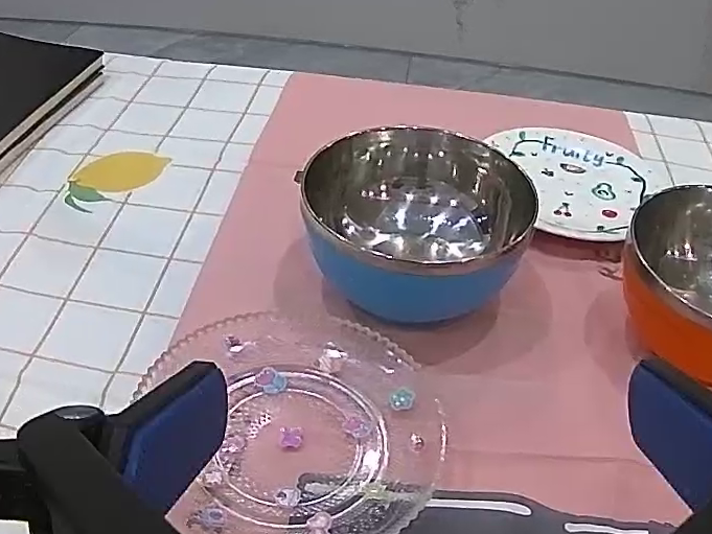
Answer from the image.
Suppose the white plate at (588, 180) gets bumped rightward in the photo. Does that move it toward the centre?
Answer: no
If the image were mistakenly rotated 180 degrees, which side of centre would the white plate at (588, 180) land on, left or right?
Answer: left
